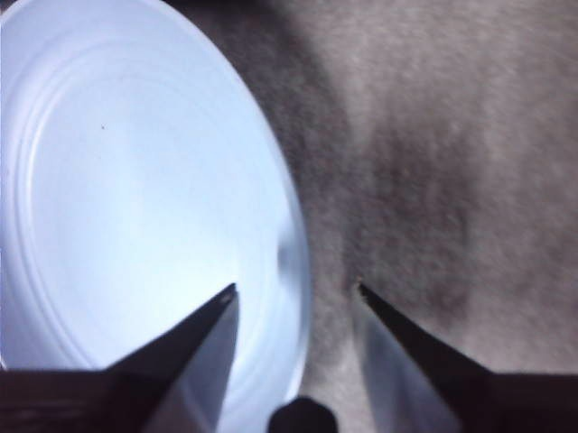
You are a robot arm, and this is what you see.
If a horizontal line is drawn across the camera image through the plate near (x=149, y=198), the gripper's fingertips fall below it.
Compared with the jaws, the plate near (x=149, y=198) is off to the left.
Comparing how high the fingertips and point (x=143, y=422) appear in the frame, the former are higher.
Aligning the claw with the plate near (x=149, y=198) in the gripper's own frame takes 0.06 m to the left and 0.02 m up.
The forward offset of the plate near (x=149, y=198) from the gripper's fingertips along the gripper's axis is 0.05 m.
